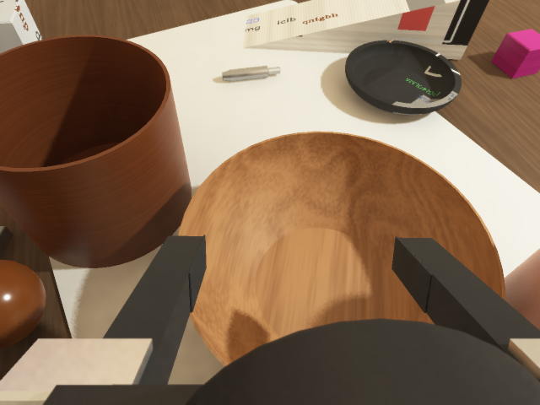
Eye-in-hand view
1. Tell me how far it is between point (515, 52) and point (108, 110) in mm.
323
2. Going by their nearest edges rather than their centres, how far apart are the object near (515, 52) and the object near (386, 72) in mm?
62
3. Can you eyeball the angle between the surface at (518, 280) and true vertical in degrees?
0
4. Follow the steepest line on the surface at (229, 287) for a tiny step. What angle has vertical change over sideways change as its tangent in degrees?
44
